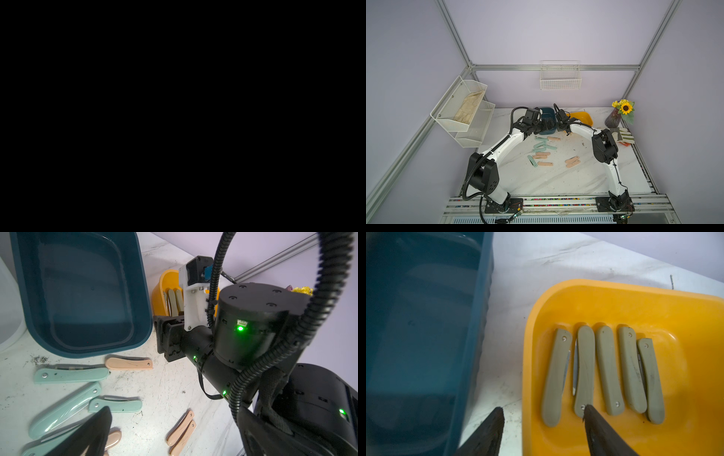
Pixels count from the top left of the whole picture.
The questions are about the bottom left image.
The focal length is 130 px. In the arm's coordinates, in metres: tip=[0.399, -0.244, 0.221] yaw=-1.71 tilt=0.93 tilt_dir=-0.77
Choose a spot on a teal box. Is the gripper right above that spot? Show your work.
Teal box: pixel (87, 299)
Spot straight below the gripper: (113, 389)
Offset right in the picture ≈ -0.064 m
Offset up in the picture ≈ 0.155 m
Picture right, in the arm's axes = (cos(yaw), sin(yaw)) = (cos(-1.71), sin(-1.71)) = (-0.139, -0.990)
Picture up, in the arm's axes = (-sin(yaw), cos(yaw)) = (0.990, -0.139)
Move = offset right · picture right + offset up · picture up = -0.064 · (-0.139, -0.990) + 0.155 · (0.990, -0.139) = (0.162, 0.042) m
Goal = tip + move = (0.399, -0.244) + (0.162, 0.042) = (0.561, -0.202) m
Distance to move = √(0.162² + 0.042²) = 0.167 m
Lined up (within 0.02 m)? 0.167 ≥ 0.02, so no
